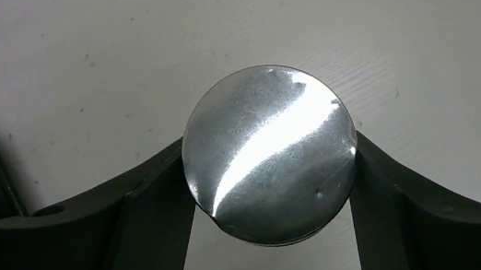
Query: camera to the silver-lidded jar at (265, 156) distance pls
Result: 11.0 centimeters from the camera.
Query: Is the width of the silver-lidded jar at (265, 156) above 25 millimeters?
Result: yes
